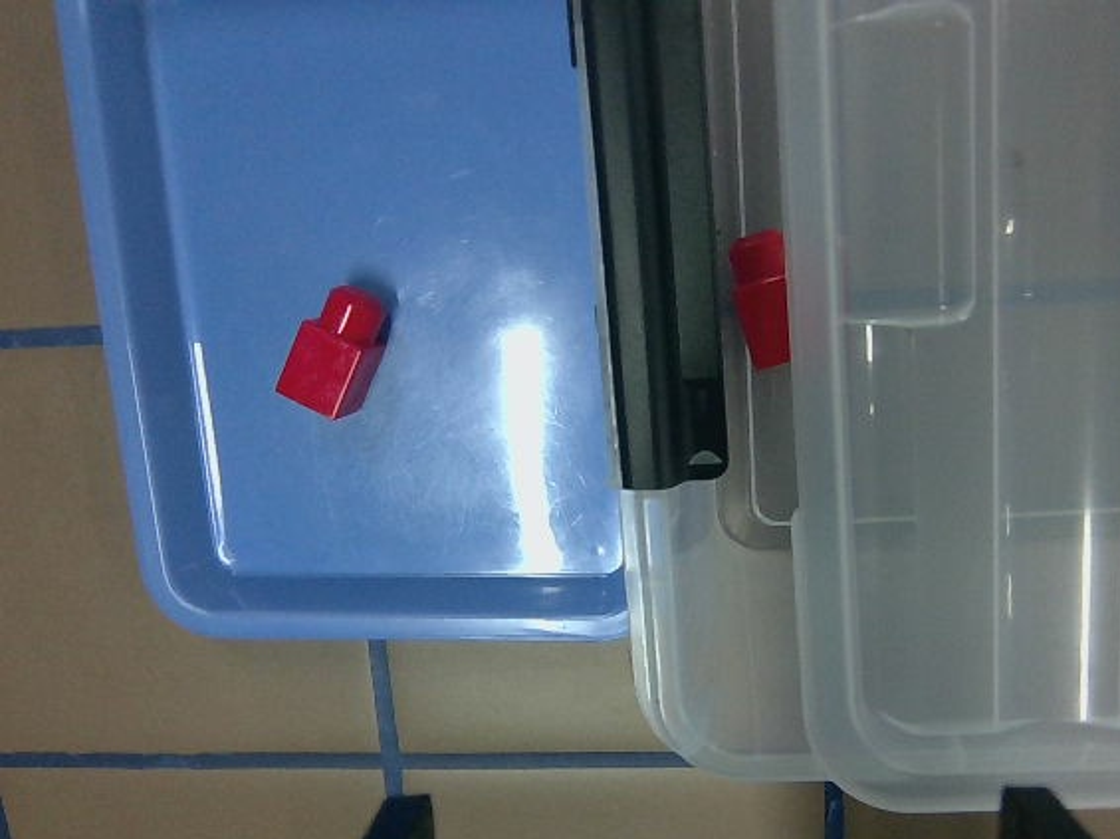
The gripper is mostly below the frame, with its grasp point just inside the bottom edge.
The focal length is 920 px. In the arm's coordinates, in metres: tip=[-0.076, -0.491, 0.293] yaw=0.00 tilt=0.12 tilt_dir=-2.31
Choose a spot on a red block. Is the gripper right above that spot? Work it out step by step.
Red block: at (337, 352)
Going straight down, the gripper lands at: (714, 567)
Offset right in the image ≈ -0.171 m
Offset up in the image ≈ 0.065 m
Image right, in the arm's axes = (cos(yaw), sin(yaw)) = (cos(0.00), sin(0.00)) = (1.000, 0.000)
Image up, in the arm's axes = (-sin(yaw), cos(yaw)) = (0.000, 1.000)
Move = offset right * image right + offset up * image up = -0.171 * (1.000, 0.000) + 0.065 * (0.000, 1.000) = (-0.171, 0.065) m
Goal = tip + move = (-0.076, -0.491) + (-0.171, 0.065) = (-0.247, -0.426) m
Distance to move = sqrt((-0.171)^2 + 0.065^2) = 0.183 m
Lined up (within 0.02 m)? 0.183 >= 0.02, so no
